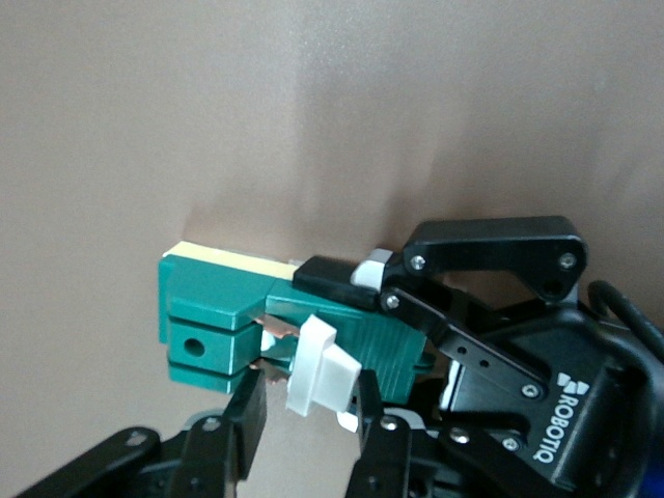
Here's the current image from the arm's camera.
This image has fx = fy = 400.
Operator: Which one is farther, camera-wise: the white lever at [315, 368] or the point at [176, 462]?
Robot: The white lever at [315, 368].
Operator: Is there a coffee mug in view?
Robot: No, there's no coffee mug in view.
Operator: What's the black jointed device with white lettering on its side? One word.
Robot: Gripper
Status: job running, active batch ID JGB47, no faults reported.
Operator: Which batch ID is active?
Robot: Batch ID JGB47
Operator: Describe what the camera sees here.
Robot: A black Robotiq gripper is holding a green block-like part with a white piece on it, in front of a plain greyish-beige surface, with more black linkage at the bottom edge.
